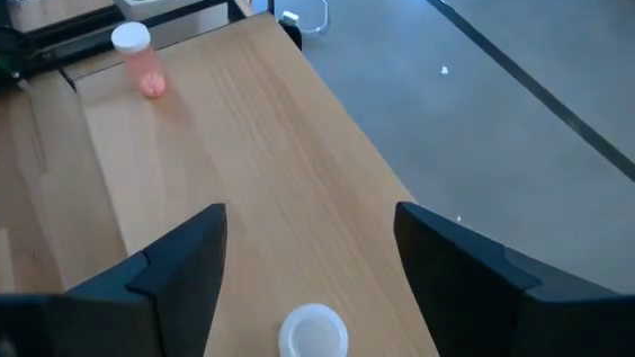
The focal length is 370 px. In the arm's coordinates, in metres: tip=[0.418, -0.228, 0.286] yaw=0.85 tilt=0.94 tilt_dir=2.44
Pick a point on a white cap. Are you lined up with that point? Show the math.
White cap: pixel (313, 332)
Going straight down, the gripper lands at: (302, 309)
Offset right in the image ≈ 0.003 m
Offset up in the image ≈ -0.021 m
Image right, in the arm's axes = (cos(yaw), sin(yaw)) = (cos(0.85), sin(0.85)) = (0.660, 0.751)
Image up, in the arm's axes = (-sin(yaw), cos(yaw)) = (-0.751, 0.660)
Move = offset right × image right + offset up × image up = 0.003 × (0.660, 0.751) + (-0.021) × (-0.751, 0.660) = (0.018, -0.012) m
Target = tip + move = (0.418, -0.228) + (0.018, -0.012) = (0.436, -0.240) m
Distance to move = √(0.018² + (-0.012)²) = 0.022 m
Lined up (within 0.02 m)? 0.022 ≥ 0.02, so no
